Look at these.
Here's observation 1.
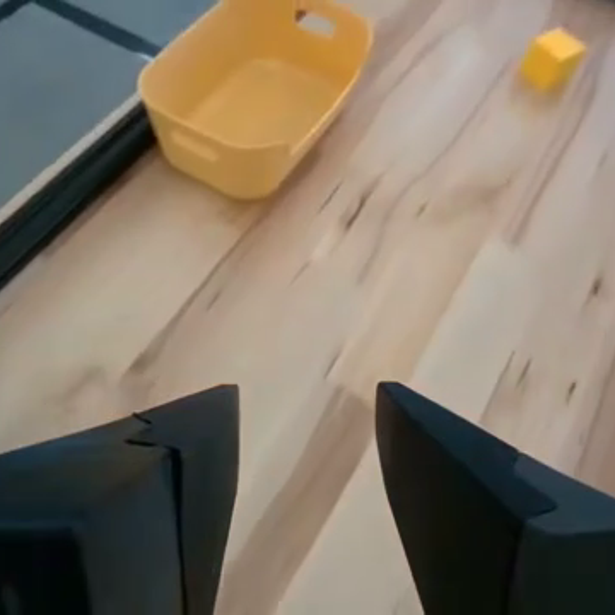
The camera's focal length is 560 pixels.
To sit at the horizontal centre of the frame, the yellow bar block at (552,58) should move left.
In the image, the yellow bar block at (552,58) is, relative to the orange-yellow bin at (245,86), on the right.
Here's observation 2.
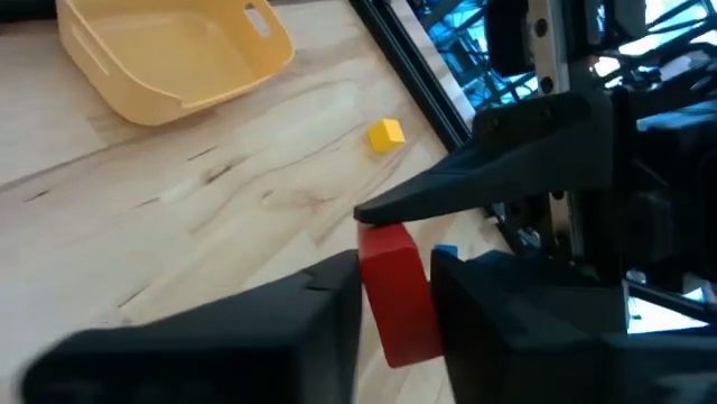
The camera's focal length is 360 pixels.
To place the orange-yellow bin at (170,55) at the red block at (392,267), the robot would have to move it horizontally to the right in the image.
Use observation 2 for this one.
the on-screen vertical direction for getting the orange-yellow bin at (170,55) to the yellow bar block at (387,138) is down
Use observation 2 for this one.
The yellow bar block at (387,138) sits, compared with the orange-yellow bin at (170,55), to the right in the photo.
